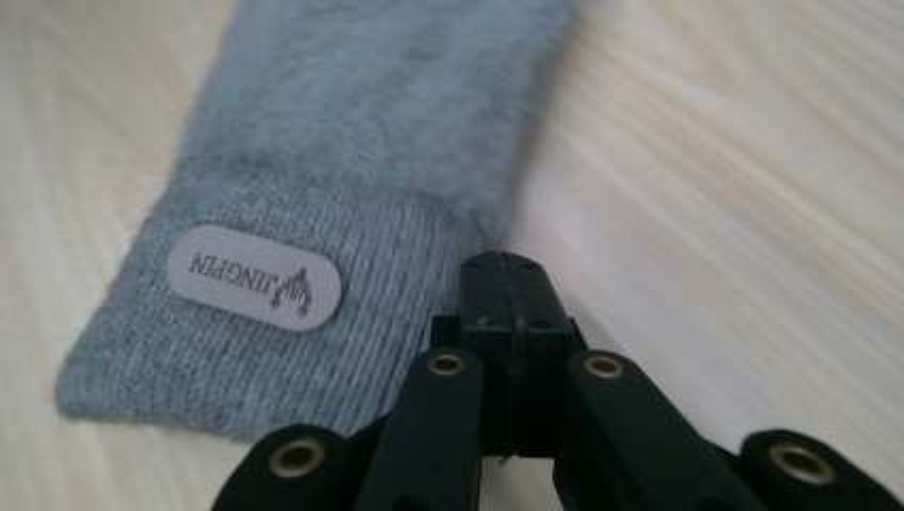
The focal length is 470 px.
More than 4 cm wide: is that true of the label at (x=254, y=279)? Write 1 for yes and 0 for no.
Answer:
0
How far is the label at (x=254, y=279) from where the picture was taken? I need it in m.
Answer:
Close to 0.098 m.
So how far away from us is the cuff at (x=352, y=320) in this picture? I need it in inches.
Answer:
About 3.7 in from the camera.
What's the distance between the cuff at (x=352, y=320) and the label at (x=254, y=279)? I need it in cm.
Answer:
Looks like 2.3 cm.
